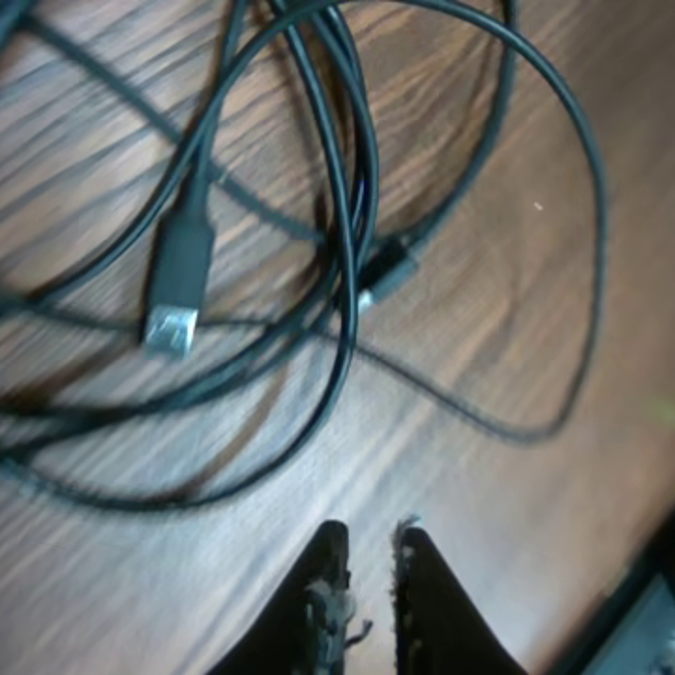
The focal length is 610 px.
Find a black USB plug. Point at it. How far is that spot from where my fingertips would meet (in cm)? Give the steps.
Where the fingertips would meet: pixel (374, 554), depth ≈ 9.5 cm
Black USB plug: pixel (177, 289), depth ≈ 16.2 cm
Forward = object depth - fingertip depth = 16.2 - 9.5 = 6.7 cm
Right of the fingertips ≈ -5.3 cm
Down from the fingertips ≈ -4.7 cm
Distance = √(forward² + right² + down²) = √(6.7² + (-5.3)² + (-4.7)²) = 9.8 cm
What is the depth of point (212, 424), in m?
0.190
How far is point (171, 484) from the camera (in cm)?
18.8
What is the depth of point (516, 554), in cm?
29.3
